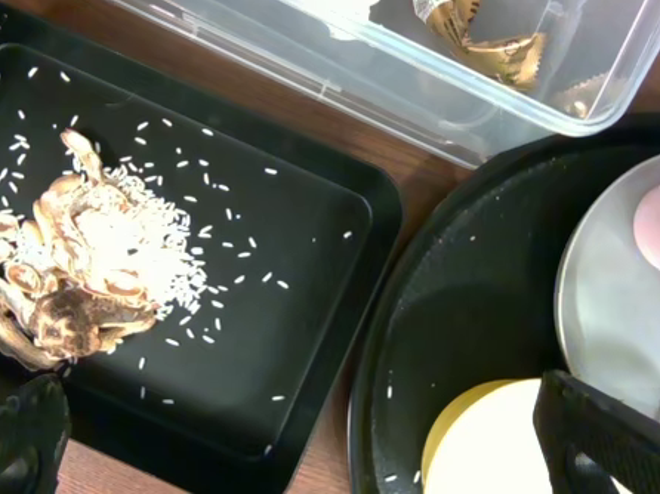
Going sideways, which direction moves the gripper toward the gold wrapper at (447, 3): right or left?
right

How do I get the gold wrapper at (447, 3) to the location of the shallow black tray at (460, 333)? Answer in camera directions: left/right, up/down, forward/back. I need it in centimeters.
1.3 to the right, 18.7 down, 1.9 forward

